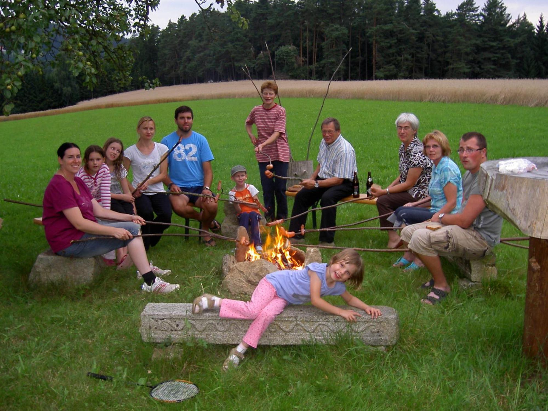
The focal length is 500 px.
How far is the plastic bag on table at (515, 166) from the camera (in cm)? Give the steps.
Edge pixels: (498, 168), (535, 165)
True size ≈ 22.5 cm
Size in pixels = √((535 − 498)² + (168 − 165)²) = 37 px
Distance = focal length × true size / size in pixels = 500 × 22.5 / 37 = 304.1 cm
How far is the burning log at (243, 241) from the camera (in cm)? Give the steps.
Edge pixels: (242, 226), (239, 262)
True size ≈ 38.7 cm
Size in pixels = √((242 − 239)² + (262 − 226)²) = 36 px
Distance = focal length × true size / size in pixels = 500 × 38.7 / 36 = 537.5 cm
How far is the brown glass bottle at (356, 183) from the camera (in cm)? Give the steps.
Edge pixels: (355, 171), (356, 198)
True size ≈ 33.8 cm
Size in pixels = √((356 − 355)² + (198 − 171)²) = 27 px
Distance = focal length × true size / size in pixels = 500 × 33.8 / 27 = 625.9 cm
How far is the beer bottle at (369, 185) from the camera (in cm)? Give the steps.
Edge pixels: (370, 171), (368, 196)
True size ≈ 33.2 cm
Size in pixels = √((370 − 368)² + (196 − 171)²) = 25 px
Distance = focal length × true size / size in pixels = 500 × 33.2 / 25 = 664.0 cm
